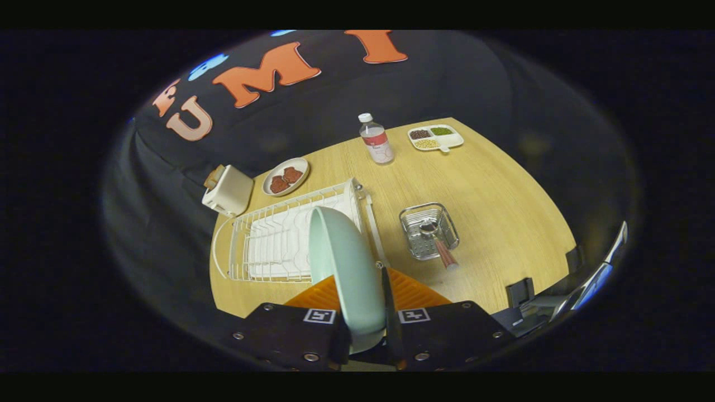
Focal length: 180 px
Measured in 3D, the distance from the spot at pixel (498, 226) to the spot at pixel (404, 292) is 12 inches.
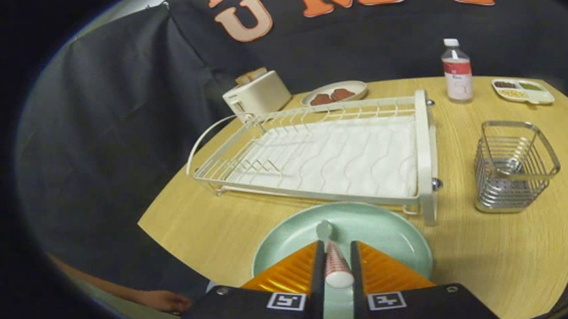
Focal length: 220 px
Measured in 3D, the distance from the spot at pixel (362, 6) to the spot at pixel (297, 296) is 32 inches.
